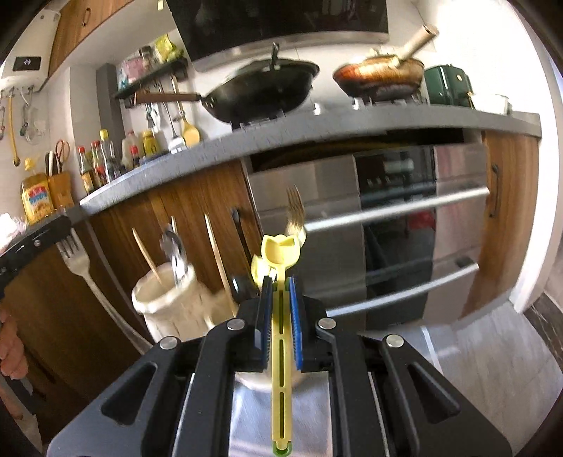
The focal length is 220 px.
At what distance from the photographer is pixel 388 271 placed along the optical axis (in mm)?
457

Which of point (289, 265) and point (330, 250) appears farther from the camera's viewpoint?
point (330, 250)

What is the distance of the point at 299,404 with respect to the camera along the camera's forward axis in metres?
0.19

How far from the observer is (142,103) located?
0.38 m

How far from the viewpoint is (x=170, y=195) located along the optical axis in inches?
15.69

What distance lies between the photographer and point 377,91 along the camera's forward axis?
490 millimetres

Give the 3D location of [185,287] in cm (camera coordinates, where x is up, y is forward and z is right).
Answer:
(-5.5, 19.1, -9.0)

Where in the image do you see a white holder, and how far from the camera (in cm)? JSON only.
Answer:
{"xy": [169, 298], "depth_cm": 17.6}

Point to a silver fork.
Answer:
[79,260]

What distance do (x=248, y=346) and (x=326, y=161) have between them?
354 mm

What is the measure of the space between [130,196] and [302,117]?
15.53 inches

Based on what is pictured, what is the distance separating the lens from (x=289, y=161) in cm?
40.0

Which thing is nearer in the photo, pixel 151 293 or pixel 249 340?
pixel 249 340

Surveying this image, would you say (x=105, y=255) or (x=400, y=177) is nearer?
(x=400, y=177)

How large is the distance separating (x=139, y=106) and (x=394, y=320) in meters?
1.38

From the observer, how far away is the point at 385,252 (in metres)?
0.44

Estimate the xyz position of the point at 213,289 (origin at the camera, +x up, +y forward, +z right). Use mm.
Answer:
(-140, 486, -155)

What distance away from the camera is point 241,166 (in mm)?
380

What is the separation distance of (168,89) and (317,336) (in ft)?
3.57

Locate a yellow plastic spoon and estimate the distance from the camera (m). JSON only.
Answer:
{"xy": [280, 253], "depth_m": 0.138}
